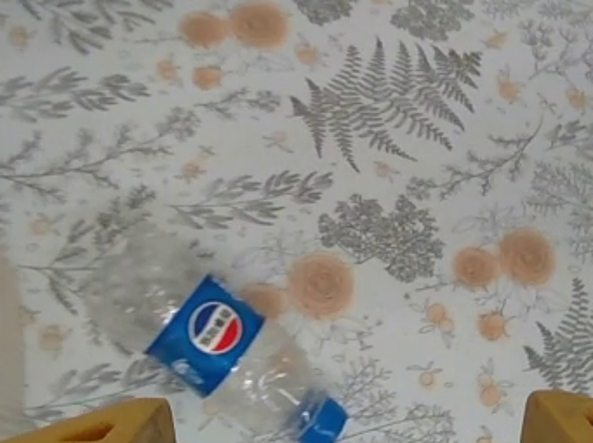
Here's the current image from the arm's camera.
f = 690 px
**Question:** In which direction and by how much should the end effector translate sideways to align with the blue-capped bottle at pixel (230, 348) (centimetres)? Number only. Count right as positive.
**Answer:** -5.9

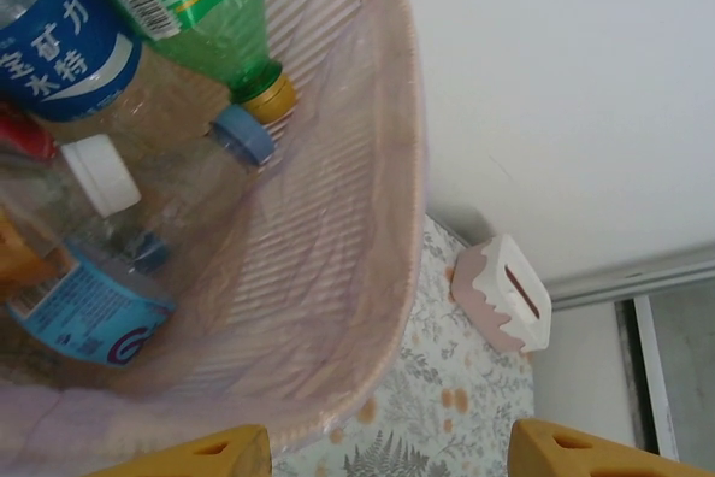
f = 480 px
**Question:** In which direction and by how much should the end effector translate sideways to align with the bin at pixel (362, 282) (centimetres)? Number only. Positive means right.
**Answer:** -0.9

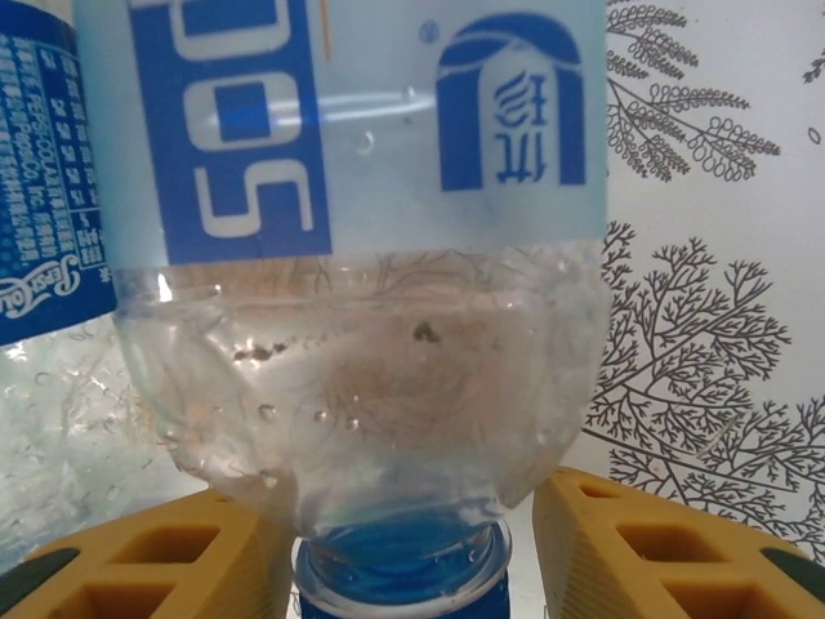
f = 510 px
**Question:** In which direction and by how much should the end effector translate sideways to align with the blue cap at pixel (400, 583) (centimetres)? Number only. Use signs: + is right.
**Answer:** -0.3

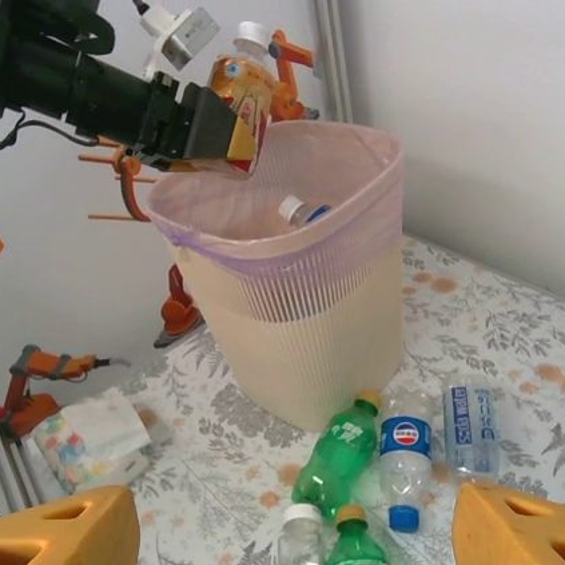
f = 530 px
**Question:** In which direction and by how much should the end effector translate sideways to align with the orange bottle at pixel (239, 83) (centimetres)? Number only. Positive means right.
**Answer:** -4.6

